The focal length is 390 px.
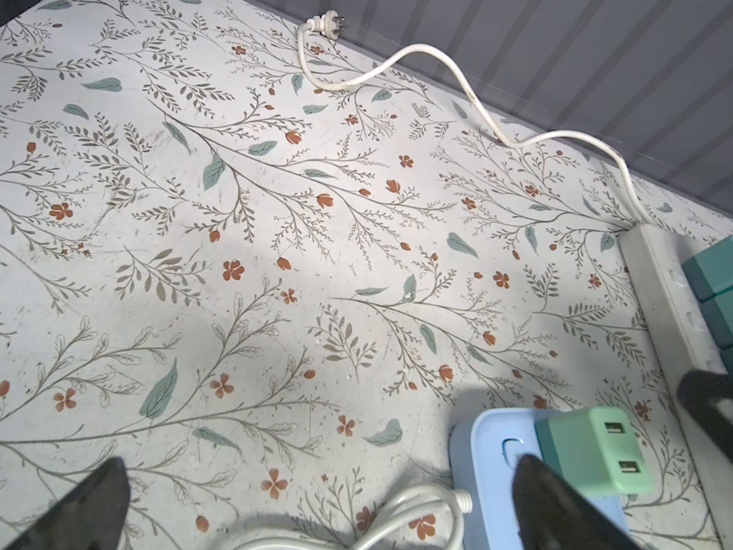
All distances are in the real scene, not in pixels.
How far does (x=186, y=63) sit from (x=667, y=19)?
1.647 feet

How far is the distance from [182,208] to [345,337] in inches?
6.21

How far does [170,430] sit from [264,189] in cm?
18.8

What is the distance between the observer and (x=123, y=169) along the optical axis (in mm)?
284

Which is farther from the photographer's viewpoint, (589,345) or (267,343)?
(589,345)

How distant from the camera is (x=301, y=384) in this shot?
0.849 ft

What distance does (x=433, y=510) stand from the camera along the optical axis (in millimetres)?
245

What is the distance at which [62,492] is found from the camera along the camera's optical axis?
0.617 feet

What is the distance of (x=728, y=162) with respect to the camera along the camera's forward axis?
54.4 cm

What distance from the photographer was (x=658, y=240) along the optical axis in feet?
1.378

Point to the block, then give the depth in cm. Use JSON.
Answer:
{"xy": [586, 453], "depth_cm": 23.4}

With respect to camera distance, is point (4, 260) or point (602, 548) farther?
point (4, 260)

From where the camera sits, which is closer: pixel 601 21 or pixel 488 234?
pixel 488 234

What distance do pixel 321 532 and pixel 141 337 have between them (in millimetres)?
155

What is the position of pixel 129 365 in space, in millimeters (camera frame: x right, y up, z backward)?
(-147, -53, -226)

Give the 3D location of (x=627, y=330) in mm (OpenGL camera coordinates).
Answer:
(236, -47, -390)

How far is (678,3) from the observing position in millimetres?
425

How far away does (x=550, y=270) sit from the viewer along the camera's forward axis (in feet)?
1.291
